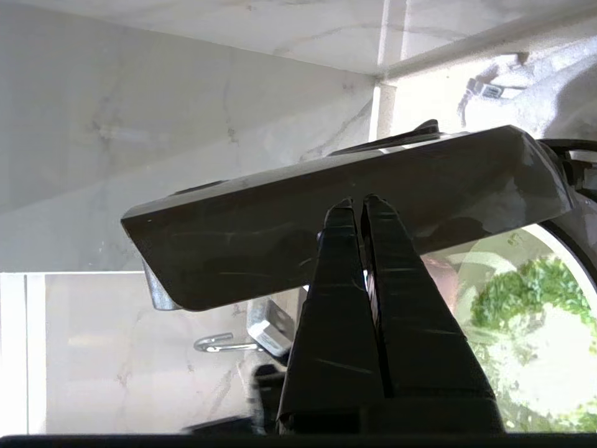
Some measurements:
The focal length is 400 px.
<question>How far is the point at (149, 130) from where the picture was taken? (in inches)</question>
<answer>28.5in</answer>
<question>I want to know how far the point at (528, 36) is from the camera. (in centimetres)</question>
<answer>49.7cm</answer>
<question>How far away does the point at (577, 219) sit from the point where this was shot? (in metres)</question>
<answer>0.270m</answer>
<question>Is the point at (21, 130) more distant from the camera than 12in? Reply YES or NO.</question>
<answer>YES</answer>
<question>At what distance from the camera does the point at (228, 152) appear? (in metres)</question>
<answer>0.769m</answer>
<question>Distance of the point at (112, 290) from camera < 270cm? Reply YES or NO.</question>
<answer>YES</answer>
